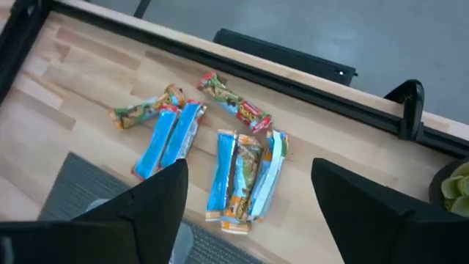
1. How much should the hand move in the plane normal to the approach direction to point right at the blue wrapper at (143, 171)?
Left by 15 cm; down by 14 cm
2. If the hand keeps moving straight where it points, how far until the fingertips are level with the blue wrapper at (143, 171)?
~24 cm
